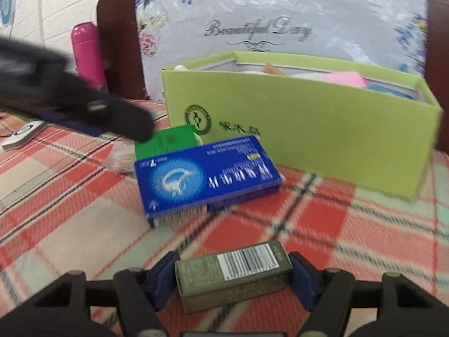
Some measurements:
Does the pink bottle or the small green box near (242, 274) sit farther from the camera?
pink bottle

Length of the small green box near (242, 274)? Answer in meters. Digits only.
0.053

